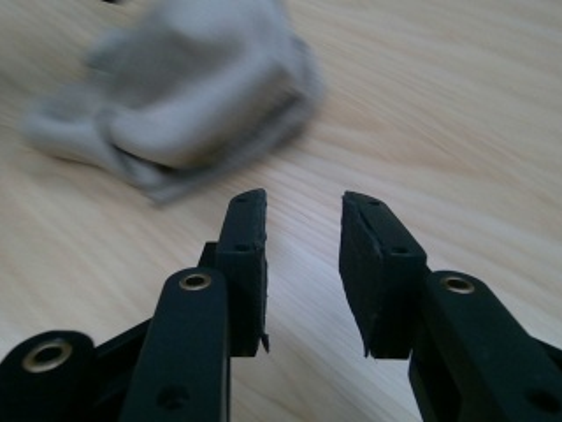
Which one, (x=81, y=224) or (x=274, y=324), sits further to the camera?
(x=81, y=224)

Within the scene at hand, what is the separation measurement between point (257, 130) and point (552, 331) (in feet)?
0.476

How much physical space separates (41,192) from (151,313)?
0.080 m

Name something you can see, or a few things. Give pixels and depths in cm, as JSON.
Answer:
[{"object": "blurred cloth", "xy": [183, 97], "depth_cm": 16.6}]

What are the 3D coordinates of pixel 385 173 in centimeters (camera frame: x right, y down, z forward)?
(4.9, -1.8, 18.0)

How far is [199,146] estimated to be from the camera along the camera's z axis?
0.546ft

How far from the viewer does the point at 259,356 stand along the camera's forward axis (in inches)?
5.19

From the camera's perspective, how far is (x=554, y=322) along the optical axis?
0.142m

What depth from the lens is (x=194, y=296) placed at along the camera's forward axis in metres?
0.067

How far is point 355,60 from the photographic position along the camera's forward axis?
228mm

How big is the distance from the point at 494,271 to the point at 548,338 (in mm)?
29

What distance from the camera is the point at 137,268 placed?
0.487ft

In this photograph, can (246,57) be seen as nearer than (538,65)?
Yes

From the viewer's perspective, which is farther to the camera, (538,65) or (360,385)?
(538,65)

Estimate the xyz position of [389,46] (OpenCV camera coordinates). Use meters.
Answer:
(0.067, -0.102, 0.238)

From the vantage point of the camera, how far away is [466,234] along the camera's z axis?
6.39 inches

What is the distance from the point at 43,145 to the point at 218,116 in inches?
3.58

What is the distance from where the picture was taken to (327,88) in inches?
8.37
